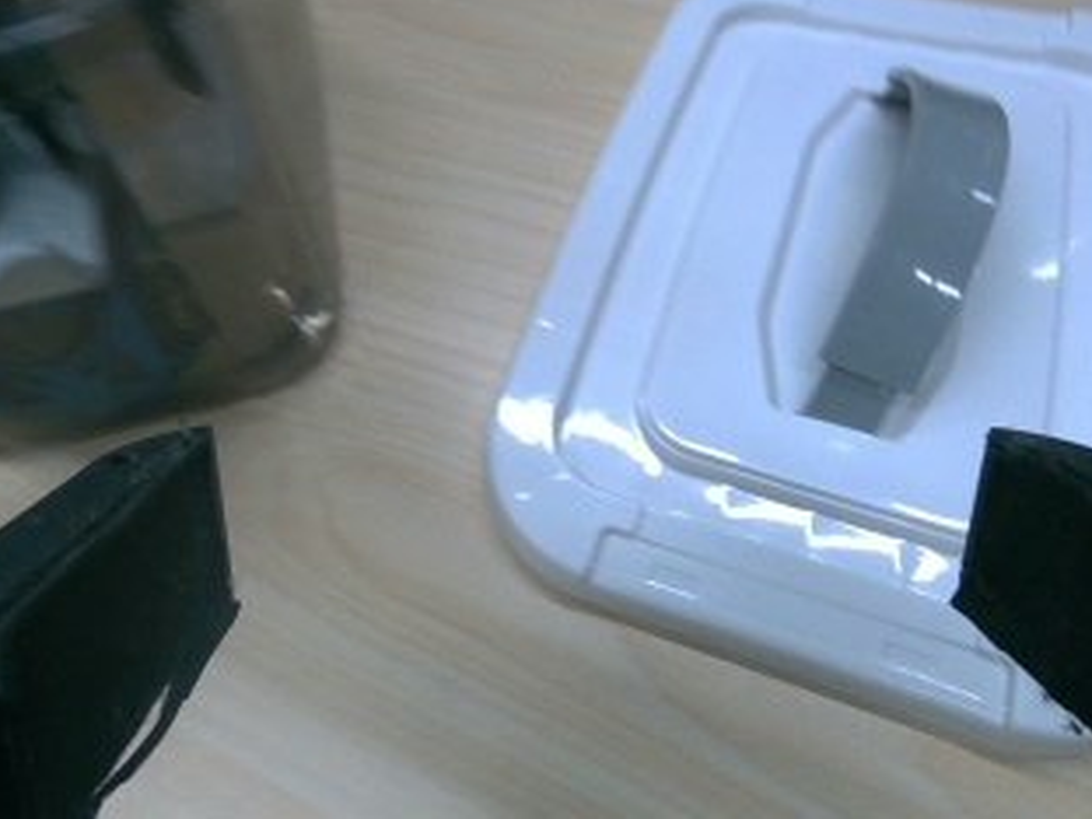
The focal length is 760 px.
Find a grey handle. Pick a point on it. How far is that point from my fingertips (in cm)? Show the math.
Where the fingertips would meet: pixel (587, 442), depth ≈ 11.2 cm
Grey handle: pixel (908, 243), depth ≈ 18.0 cm
Ahead = object depth - fingertip depth = 18.0 - 11.2 = 6.8 cm
Right of the fingertips ≈ 8.2 cm
Down from the fingertips ≈ -4.3 cm
Total distance = sqrt(ahead^2 + right^2 + down^2) = sqrt(6.8^2 + 8.2^2 + (-4.3)^2) = 11.5 cm
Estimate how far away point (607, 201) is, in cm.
24.2
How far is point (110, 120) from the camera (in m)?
0.12
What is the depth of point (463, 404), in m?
0.21
